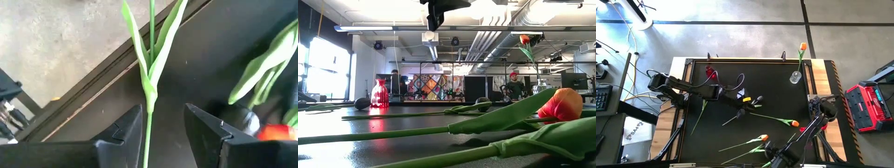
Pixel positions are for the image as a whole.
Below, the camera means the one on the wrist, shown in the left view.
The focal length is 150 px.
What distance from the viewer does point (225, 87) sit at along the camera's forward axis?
15.9cm

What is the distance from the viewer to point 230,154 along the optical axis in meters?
0.056

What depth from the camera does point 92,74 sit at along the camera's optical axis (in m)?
0.152

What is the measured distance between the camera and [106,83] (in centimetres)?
15.5

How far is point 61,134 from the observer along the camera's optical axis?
0.164 m

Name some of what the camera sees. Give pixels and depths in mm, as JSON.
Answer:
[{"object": "green stem", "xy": [150, 70], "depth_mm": 133}]

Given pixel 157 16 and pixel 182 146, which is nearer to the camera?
pixel 157 16

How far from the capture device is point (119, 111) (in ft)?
0.528

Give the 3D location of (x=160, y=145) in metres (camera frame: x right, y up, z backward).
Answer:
(0.010, -0.068, -0.169)

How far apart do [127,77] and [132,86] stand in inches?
0.41

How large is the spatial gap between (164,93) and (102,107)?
6.7 centimetres

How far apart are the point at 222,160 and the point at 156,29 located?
123mm

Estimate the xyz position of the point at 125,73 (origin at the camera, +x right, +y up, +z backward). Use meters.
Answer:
(-0.026, 0.010, -0.154)

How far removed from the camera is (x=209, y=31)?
14.8 centimetres

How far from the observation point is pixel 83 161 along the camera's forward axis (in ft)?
0.117

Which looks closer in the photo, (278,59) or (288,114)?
(278,59)

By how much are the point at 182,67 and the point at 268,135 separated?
0.347 feet
